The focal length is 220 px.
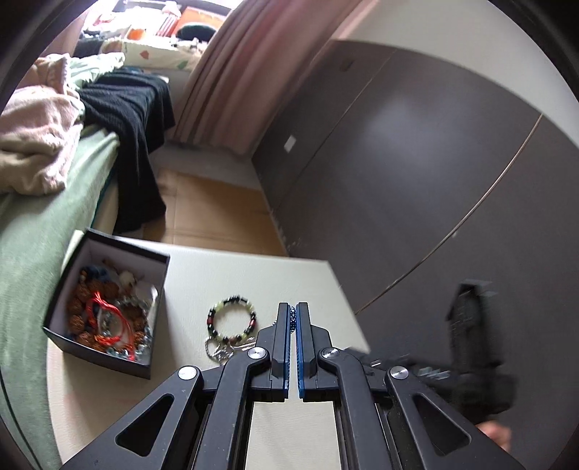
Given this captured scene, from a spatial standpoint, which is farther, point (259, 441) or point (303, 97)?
point (303, 97)

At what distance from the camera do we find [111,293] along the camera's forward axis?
0.545 ft

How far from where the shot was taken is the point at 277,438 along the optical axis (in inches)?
6.92

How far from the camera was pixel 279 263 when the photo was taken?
14.41 inches

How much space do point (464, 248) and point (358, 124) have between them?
668mm

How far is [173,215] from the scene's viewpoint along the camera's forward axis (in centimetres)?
88.3

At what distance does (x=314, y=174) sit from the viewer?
102.8 centimetres

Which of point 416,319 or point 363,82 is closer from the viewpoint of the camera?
point 416,319

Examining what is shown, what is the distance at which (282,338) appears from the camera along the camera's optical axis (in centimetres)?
9.2

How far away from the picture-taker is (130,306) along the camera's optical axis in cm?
17.1

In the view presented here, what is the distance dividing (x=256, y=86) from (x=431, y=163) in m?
1.17

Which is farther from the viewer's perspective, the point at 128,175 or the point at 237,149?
the point at 237,149

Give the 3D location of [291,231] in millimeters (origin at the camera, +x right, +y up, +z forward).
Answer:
(-2, 103, 1129)

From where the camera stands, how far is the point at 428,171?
581 millimetres

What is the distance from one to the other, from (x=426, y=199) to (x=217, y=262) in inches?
24.47

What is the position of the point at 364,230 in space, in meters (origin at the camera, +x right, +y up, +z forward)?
(0.264, 0.077, 0.777)

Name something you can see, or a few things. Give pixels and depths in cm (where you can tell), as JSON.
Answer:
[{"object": "black throw", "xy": [134, 119], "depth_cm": 41.7}, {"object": "pink blanket", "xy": [36, 144]}, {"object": "white table", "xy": [224, 267], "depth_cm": 30.2}, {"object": "green-and-black bead bracelet", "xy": [231, 319]}, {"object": "black box", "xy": [104, 307], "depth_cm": 13.9}, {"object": "green sheet", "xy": [40, 246]}]

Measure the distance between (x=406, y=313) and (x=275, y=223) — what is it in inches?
33.62
